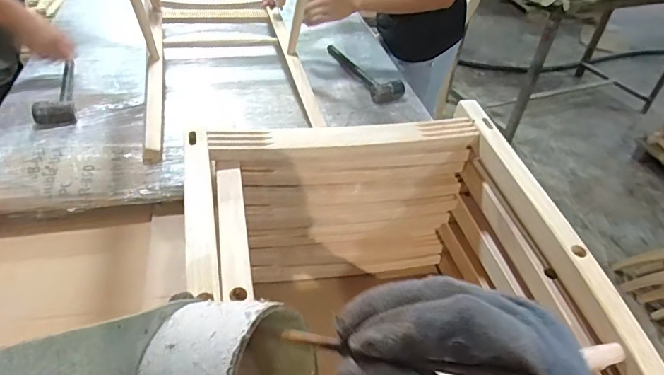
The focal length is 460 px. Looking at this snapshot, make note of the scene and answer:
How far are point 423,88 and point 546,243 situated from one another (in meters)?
1.10

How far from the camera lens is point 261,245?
777mm

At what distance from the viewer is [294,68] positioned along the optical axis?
1169mm

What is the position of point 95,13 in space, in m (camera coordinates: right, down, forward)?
(-0.803, -0.592, 1.566)

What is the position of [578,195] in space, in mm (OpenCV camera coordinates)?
(1273, 42, 2385)

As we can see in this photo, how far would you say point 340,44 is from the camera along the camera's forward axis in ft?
4.92

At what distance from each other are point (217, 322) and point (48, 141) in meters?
0.95

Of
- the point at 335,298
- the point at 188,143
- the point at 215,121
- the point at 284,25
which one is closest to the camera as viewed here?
the point at 188,143

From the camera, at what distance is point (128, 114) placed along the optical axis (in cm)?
108.1

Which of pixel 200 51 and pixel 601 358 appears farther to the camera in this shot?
pixel 200 51

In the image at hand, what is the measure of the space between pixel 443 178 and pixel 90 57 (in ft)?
3.36

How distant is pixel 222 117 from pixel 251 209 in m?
0.46

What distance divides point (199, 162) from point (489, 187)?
1.375ft

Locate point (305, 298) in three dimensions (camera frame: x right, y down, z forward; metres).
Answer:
(-0.048, 0.202, 0.840)

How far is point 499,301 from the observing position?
0.587 ft

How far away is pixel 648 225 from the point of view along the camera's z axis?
87.75 inches

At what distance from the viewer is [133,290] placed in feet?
2.64

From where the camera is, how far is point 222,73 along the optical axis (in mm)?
1297

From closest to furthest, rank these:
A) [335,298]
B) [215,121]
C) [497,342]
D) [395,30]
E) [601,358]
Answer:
1. [497,342]
2. [601,358]
3. [335,298]
4. [215,121]
5. [395,30]

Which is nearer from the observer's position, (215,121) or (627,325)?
(627,325)

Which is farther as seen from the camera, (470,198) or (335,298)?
(335,298)

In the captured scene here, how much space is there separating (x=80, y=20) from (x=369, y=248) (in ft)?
4.41

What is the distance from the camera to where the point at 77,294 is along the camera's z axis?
0.80m
